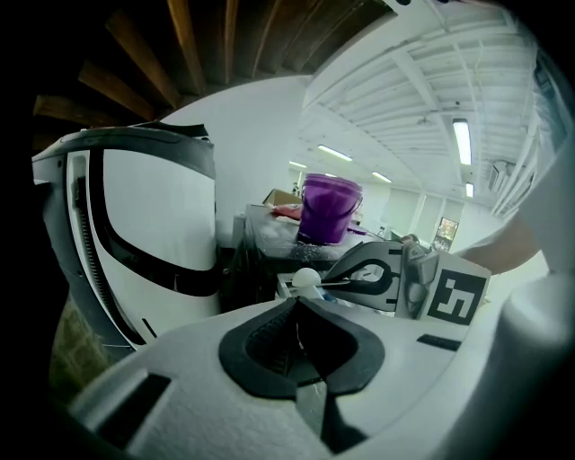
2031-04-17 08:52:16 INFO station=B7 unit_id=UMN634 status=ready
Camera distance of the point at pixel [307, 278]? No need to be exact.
19cm.
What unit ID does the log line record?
The log line records the unit ID UMN634.
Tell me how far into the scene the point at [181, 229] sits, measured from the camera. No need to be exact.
28cm.
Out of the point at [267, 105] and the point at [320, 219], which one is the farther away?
The point at [267, 105].
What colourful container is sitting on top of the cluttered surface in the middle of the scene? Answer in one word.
Bucket
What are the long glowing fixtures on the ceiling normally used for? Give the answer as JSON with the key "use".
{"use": "lighting the room"}
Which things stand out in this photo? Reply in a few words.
A bucket, a cardboard box, ceiling lights, a black-and-white marker and gripper parts
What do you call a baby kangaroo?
A joey
